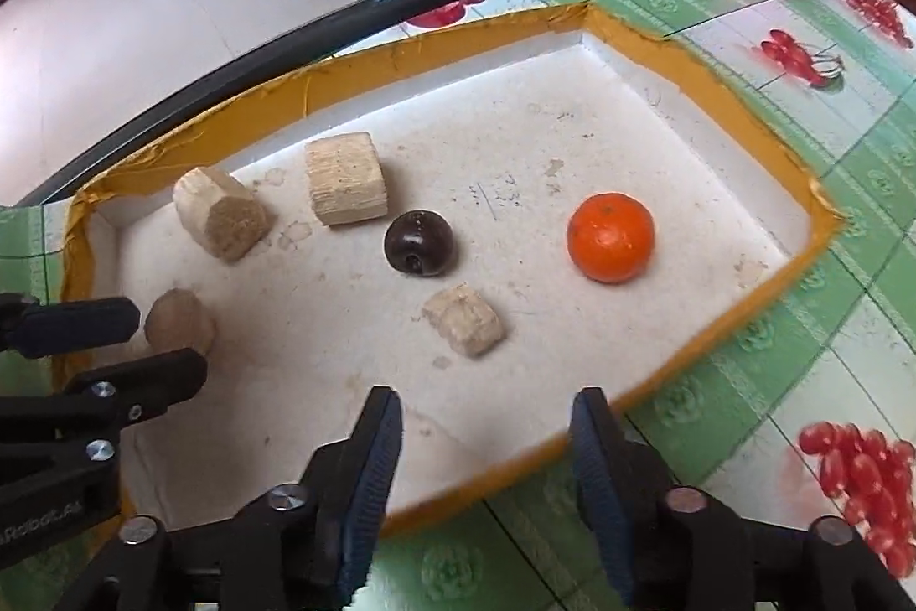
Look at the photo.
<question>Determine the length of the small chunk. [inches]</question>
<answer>Approx. 1.1 inches.</answer>
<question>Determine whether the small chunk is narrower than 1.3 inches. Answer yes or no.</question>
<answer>Yes.</answer>
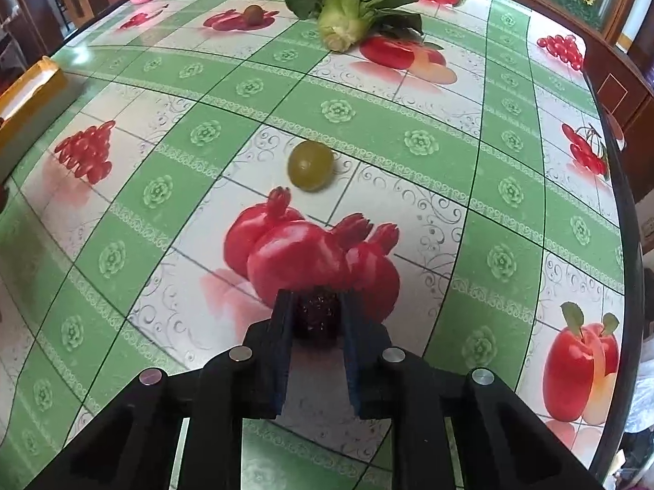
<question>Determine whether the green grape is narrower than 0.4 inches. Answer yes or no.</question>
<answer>No.</answer>
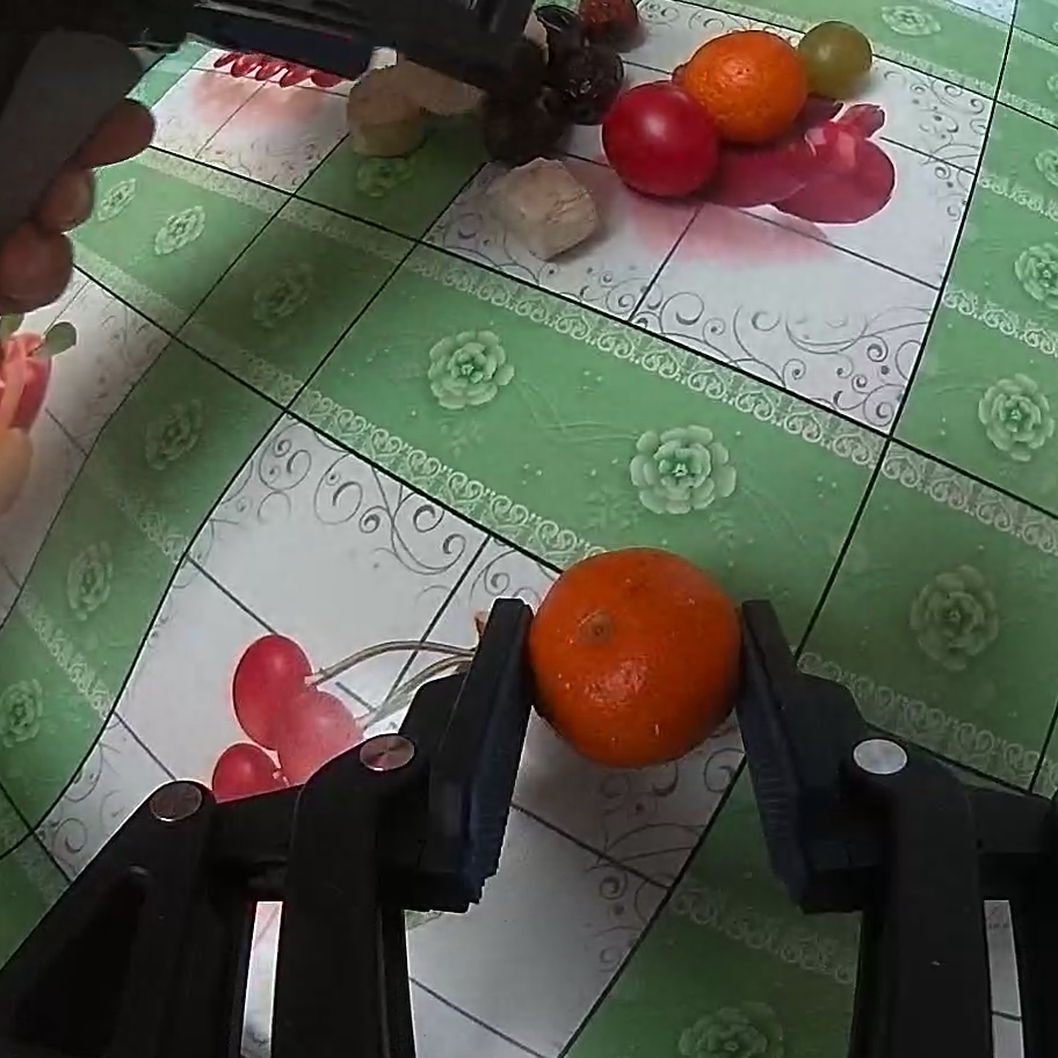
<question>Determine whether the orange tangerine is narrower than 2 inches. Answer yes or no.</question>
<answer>Yes.</answer>
